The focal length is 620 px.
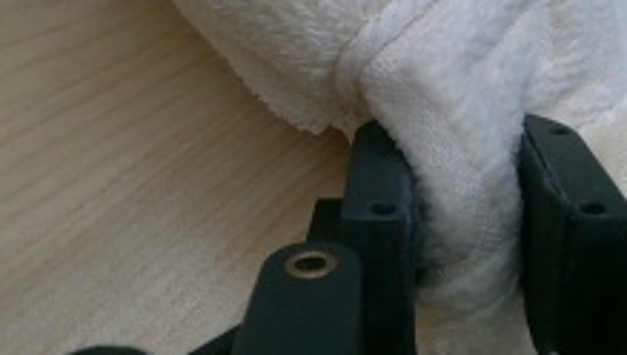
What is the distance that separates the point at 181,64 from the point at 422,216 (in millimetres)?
85

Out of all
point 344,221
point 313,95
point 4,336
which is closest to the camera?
point 344,221

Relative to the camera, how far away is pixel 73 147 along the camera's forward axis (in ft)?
0.455

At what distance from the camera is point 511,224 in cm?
9.0

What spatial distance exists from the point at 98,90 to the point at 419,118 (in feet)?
0.286

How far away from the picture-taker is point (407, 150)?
8.7 centimetres

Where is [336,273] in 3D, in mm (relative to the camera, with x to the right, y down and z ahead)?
(3, 10, 69)

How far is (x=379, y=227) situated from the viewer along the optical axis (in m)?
0.075

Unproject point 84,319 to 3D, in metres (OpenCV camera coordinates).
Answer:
(-0.042, 0.026, 0.125)

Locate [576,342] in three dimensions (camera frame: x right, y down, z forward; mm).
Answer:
(33, 21, 77)

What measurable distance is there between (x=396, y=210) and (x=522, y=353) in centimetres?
3.5

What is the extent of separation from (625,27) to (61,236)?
5.29 inches

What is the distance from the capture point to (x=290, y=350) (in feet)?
0.193

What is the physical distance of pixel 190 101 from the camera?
148 millimetres

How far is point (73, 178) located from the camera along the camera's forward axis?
0.136 m

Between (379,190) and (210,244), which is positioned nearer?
(379,190)

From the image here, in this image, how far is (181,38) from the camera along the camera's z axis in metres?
0.155

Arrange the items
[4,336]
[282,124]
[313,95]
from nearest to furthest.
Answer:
[313,95] → [4,336] → [282,124]

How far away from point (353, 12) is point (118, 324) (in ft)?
0.251

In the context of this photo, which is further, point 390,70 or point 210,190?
point 210,190

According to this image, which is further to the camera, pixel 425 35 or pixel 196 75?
pixel 196 75

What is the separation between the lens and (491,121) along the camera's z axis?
0.292 ft
